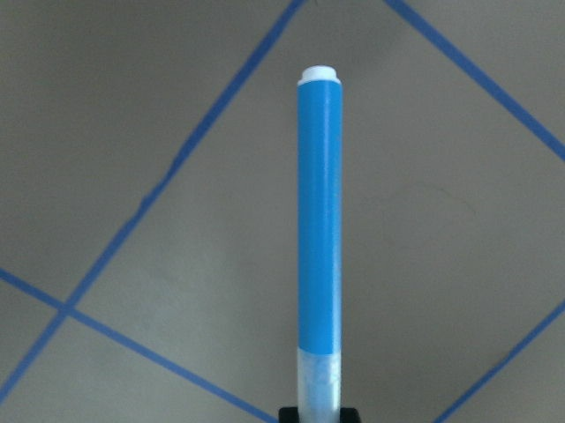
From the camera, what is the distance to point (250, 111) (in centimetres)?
34.4

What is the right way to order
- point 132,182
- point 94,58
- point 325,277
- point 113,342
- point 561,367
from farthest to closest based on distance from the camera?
point 561,367 > point 113,342 > point 132,182 > point 94,58 > point 325,277

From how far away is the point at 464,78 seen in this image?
1.137ft

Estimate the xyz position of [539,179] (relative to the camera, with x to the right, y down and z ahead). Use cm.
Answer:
(24.1, -2.9, 38.0)

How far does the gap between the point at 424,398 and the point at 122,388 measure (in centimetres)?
33.1

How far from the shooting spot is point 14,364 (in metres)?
0.411

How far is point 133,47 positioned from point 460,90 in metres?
0.273

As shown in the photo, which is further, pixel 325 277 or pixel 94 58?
pixel 94 58

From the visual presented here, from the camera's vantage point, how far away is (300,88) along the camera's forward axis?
0.427 ft

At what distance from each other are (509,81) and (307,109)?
0.986 ft

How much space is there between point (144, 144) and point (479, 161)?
0.980ft

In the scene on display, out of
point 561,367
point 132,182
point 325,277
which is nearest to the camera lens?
point 325,277

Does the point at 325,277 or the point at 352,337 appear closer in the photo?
the point at 325,277

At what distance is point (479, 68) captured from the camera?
34.5cm

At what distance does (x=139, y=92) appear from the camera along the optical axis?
33.4cm

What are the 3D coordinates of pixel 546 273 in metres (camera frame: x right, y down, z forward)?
(0.269, 0.065, 0.414)

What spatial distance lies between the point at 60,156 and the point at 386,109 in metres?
0.281

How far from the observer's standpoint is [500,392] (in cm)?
46.2

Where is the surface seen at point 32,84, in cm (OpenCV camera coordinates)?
(-20.1, -10.1, 32.6)

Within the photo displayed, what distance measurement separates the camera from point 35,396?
426 mm

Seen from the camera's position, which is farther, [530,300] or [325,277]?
[530,300]

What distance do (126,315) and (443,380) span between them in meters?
0.346

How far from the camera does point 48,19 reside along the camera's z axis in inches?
12.30
